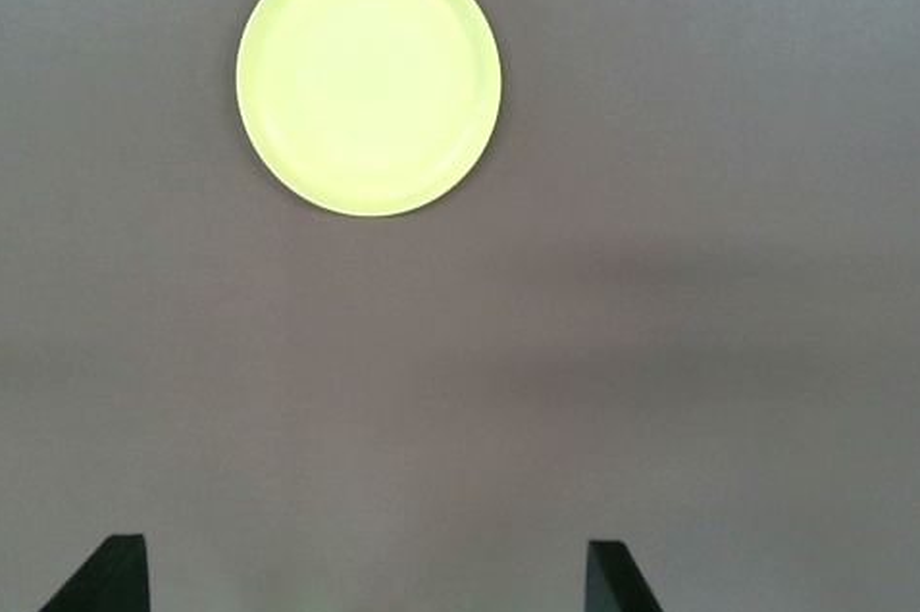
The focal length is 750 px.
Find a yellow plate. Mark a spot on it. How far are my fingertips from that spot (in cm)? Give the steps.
Where the fingertips would meet: pixel (375, 559), depth ≈ 16.4 cm
Yellow plate: pixel (370, 64), depth ≈ 52.7 cm
Forward = object depth - fingertip depth = 52.7 - 16.4 = 36.3 cm
Right of the fingertips ≈ -2.7 cm
Down from the fingertips ≈ -21.8 cm
Distance = sqrt(forward^2 + right^2 + down^2) = sqrt(36.3^2 + (-2.7)^2 + (-21.8)^2) = 42.4 cm
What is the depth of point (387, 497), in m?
0.63
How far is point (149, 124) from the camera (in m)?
0.53
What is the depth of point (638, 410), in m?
0.62
